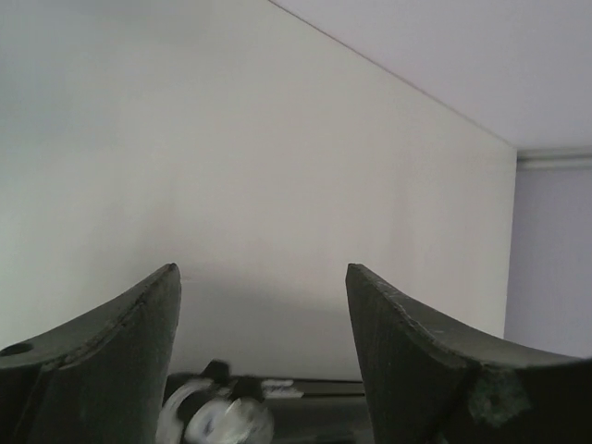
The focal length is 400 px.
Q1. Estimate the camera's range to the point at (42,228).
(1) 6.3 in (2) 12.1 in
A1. (1)

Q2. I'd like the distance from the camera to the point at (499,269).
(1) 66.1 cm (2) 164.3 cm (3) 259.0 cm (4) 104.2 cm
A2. (1)

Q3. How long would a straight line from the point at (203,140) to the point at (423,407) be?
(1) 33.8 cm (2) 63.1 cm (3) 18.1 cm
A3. (3)

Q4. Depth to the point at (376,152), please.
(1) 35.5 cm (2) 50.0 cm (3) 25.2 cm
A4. (1)

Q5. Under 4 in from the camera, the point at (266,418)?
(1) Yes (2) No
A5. (2)

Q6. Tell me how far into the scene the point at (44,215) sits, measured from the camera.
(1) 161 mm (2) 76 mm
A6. (1)

